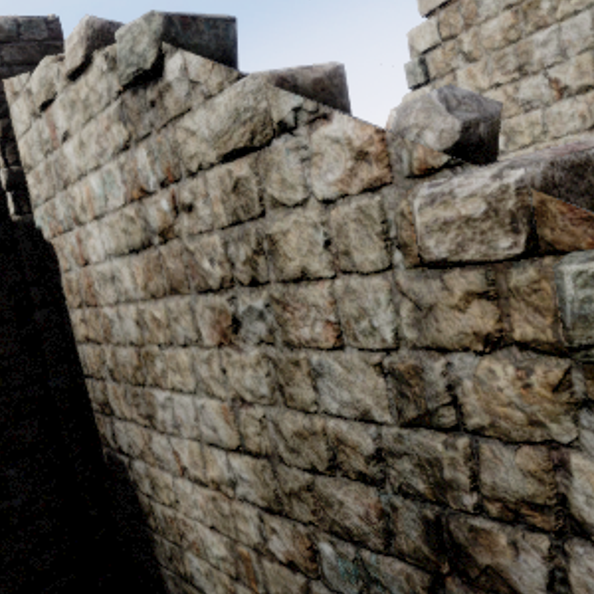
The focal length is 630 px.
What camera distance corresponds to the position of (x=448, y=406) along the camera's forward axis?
367 cm

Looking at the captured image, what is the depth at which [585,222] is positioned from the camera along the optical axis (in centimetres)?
295

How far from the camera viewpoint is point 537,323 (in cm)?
319

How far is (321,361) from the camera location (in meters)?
4.39

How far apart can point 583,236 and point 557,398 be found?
0.78 m

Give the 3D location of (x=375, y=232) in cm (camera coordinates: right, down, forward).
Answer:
(43, -36, 381)

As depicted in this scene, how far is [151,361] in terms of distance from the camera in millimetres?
6421

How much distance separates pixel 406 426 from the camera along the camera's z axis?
3.93 m

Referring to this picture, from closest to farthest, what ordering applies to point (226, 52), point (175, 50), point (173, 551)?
point (175, 50), point (226, 52), point (173, 551)

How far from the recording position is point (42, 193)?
7.97 m

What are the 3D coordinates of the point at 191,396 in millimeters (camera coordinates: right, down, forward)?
(-1025, 960, 5904)

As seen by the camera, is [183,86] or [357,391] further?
[183,86]

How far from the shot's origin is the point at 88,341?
25.5 ft

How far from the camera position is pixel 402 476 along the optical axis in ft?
13.3

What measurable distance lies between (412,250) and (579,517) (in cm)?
155

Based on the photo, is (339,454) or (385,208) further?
(339,454)

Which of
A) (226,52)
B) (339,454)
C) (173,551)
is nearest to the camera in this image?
(339,454)

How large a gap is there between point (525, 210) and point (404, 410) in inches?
55.6

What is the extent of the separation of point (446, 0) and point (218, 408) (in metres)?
6.54

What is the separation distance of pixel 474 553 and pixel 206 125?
3.41 m

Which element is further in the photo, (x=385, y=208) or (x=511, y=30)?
(x=511, y=30)

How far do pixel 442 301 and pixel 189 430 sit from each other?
337cm

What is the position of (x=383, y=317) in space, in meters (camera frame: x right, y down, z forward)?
(0.49, 0.13, 3.90)
